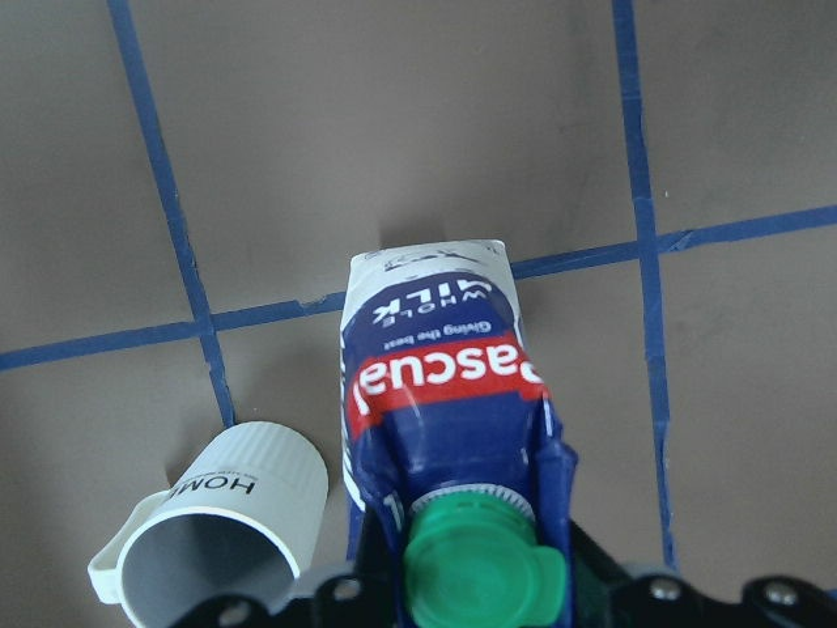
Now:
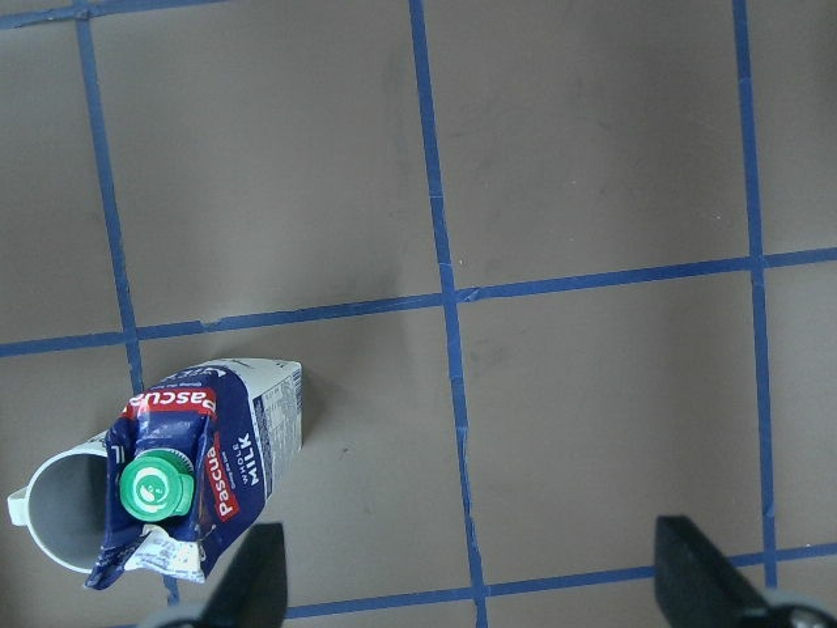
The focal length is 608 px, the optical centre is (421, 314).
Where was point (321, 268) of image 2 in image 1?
[462, 217]
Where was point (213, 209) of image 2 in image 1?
[304, 141]
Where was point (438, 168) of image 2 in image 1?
[635, 52]
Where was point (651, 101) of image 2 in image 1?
out of view
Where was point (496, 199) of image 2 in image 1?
[721, 96]
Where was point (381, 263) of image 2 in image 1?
[549, 204]
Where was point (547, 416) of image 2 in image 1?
[779, 402]
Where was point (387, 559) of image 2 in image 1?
hidden
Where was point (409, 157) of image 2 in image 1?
[591, 39]
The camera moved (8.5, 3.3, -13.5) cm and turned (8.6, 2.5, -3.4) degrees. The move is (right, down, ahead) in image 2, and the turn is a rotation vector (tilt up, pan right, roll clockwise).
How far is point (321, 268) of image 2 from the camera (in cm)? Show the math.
Match in image 1: (462, 217)
Lens distortion: small
With the camera's turn undone = (462, 217) rotated by (-8.6, -2.5, 3.4) degrees = (438, 311)
Disparity in x = 438 - 321 = 117 px
Pixels from centre = 438 - 421 = 17 px
Depth = (focal length * move right - pixels from centre * move ahead) / disparity = (608 * 8.5 - 17 * (-13.5)) / 117 = (5168 - (-229.5)) / 117 = 5397.5 / 117 = 46.1 cm
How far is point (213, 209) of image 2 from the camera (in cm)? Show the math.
Match in image 1: (304, 141)
Lens distortion: small
With the camera's turn undone = (304, 141) rotated by (-8.6, -2.5, 3.4) degrees = (288, 228)
Disparity in x = 288 - 213 = 75 px
Pixels from centre = 288 - 421 = -133 px
Depth = (focal length * move right - pixels from centre * move ahead) / disparity = (608 * 8.5 - (-133) * (-13.5)) / 75 = (5168 - 1795.5) / 75 = 3372.5 / 75 = 45.0 cm
